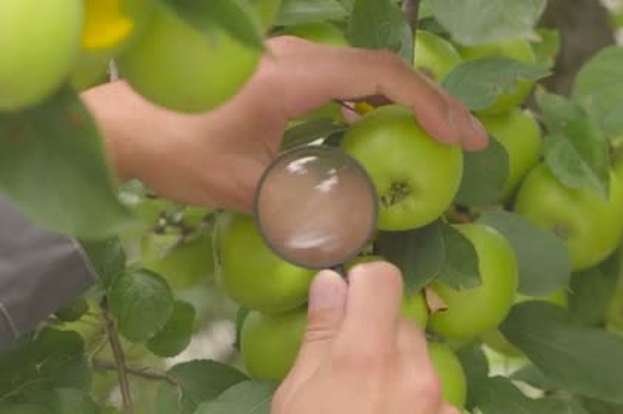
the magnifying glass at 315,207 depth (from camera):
1.030 metres
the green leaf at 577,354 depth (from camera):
1.260 metres
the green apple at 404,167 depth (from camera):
1.068 metres
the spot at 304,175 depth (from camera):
1.023 metres
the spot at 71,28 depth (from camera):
0.729 metres
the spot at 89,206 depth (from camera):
0.737 metres
